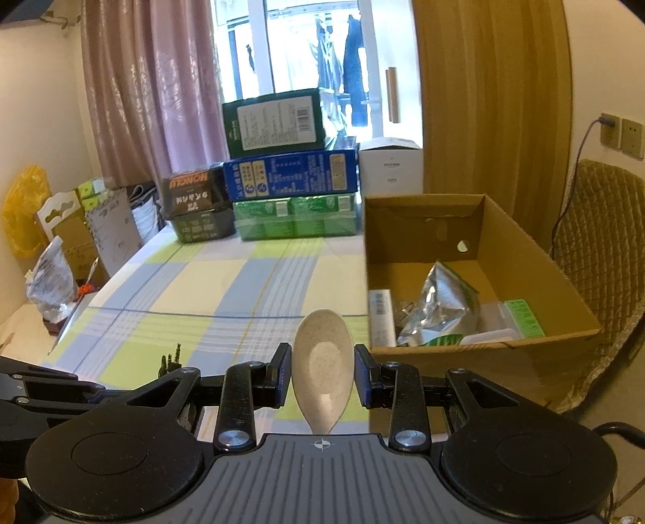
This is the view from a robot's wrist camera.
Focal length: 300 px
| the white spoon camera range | 141mm |
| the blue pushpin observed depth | Not visible |
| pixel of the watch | Not in this picture |
